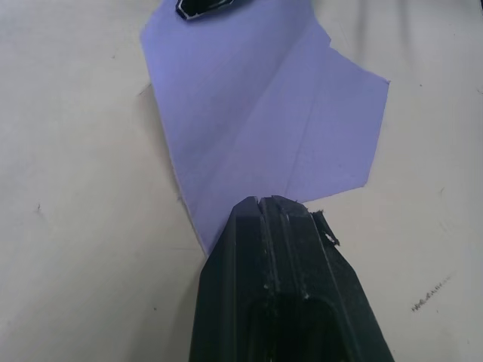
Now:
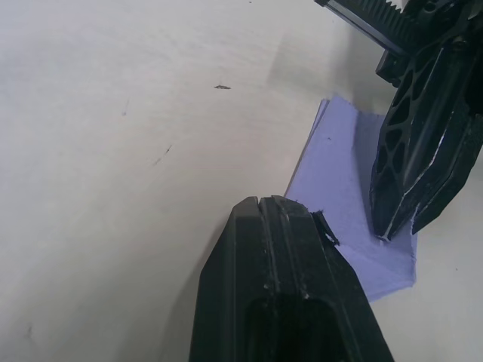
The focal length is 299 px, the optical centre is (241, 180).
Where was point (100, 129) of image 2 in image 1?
[94, 70]
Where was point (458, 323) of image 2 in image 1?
[401, 216]
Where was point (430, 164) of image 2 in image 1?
moved
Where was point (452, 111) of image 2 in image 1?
moved
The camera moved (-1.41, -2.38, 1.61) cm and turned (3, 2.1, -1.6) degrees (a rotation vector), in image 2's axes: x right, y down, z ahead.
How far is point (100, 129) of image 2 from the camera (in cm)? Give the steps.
Same point in image 1: (94, 70)
Lens distortion: small
Without the rotation = (94, 70) rotated by (-3, -2.1, 1.6) degrees = (86, 81)
Parallax in y = 81 - 129 = -48 px
Pixels from centre = 81 - 180 = -99 px
Depth = (focal length * move down - pixels from centre * move ahead) / parallax = (299 * (-2.38) - (-99) * 1.61) / (-48) = (-711.62 - (-159.39)) / (-48) = -552.23 / (-48) = 11.5 cm
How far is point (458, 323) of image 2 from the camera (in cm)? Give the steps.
Same point in image 1: (401, 216)
Lens distortion: small
Without the rotation = (401, 216) rotated by (-3, -2.1, 1.6) degrees = (387, 235)
Parallax in y = 235 - 323 = -88 px
Pixels from centre = 235 - 180 = 55 px
Depth = (focal length * move down - pixels from centre * move ahead) / parallax = (299 * (-2.38) - 55 * 1.61) / (-88) = (-711.62 - 88.55) / (-88) = -800.17 / (-88) = 9.1 cm
